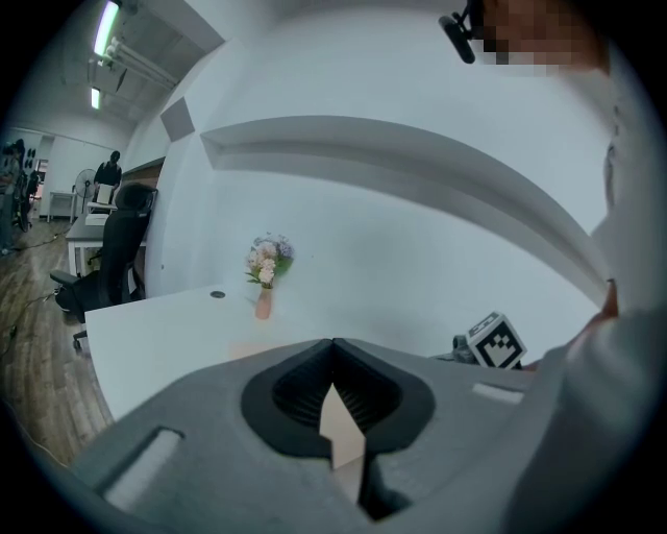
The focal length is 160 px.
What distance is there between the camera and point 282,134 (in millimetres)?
522

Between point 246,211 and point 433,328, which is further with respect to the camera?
point 246,211

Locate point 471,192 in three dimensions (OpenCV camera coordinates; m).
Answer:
(0.498, -0.264, 0.426)

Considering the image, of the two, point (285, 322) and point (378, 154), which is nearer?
point (378, 154)

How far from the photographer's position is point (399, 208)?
499 mm

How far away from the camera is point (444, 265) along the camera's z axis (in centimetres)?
47.4

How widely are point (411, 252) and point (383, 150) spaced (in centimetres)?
38.6

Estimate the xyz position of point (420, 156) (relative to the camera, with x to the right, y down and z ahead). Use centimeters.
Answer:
(30.2, -37.5, 43.7)

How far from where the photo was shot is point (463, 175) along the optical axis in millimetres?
422

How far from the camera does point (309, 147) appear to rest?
0.563m

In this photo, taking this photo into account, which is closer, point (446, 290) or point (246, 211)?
point (446, 290)

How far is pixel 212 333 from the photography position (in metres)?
0.399

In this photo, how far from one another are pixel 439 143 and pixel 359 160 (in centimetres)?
28.2

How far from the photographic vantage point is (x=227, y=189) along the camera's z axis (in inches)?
27.04

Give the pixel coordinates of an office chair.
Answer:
(120, 245)

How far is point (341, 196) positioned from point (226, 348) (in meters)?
0.620

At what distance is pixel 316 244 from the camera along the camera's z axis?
582mm

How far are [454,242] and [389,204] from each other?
0.264m
